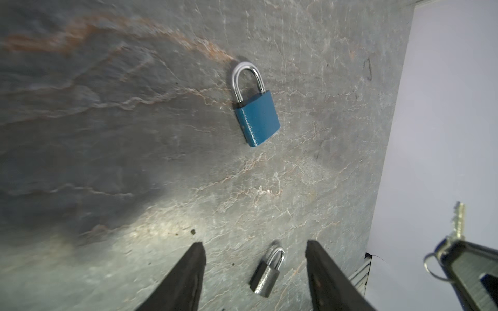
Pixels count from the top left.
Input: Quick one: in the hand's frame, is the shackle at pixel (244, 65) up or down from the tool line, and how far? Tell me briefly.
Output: Shift 84 mm up.
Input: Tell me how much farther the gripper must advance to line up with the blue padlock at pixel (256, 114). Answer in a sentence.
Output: The forward offset of the blue padlock at pixel (256, 114) from the gripper's fingertips along the gripper's axis is 84 mm.
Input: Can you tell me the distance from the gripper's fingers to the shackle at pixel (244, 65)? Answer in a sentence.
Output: Distance from the claw tips to the shackle at pixel (244, 65) is estimated at 124 mm.
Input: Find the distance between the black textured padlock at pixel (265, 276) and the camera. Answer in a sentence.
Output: In camera coordinates, the black textured padlock at pixel (265, 276) has a depth of 190 mm.
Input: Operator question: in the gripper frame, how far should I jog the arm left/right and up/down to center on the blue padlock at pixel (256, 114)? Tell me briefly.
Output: Shift 6 mm right and 49 mm up.
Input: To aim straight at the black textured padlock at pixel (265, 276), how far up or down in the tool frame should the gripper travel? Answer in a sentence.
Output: Aligning the fingers with the black textured padlock at pixel (265, 276), as seen in the wrist camera, takes a vertical move of 110 mm down.
